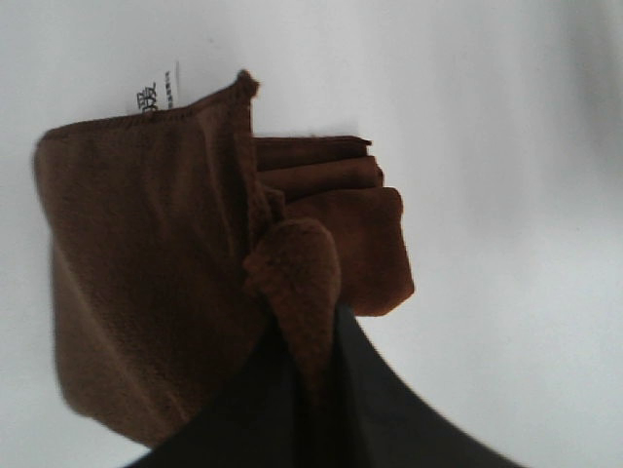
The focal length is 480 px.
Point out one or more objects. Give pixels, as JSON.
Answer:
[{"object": "towel", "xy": [166, 264]}]

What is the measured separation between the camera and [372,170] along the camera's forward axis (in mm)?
271

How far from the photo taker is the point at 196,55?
0.254 meters

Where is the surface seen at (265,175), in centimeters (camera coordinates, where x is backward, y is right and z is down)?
(-24.9, -2.3, -1.9)

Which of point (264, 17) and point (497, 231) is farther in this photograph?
point (497, 231)

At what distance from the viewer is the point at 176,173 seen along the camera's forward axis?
0.688ft

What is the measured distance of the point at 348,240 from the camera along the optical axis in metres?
0.262

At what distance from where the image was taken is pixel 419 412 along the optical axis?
0.240 ft

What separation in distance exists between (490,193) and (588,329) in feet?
0.424

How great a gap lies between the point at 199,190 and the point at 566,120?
0.276 metres

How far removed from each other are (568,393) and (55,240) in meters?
0.340

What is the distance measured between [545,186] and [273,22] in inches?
8.51

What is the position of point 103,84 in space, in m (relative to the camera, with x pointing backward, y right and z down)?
(-0.238, -0.101, -0.063)

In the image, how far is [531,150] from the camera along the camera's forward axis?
335 mm

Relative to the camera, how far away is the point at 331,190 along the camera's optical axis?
0.266 metres

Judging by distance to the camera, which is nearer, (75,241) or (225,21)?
(75,241)

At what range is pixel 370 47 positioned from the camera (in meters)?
0.292

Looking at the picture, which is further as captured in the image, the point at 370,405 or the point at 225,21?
the point at 225,21
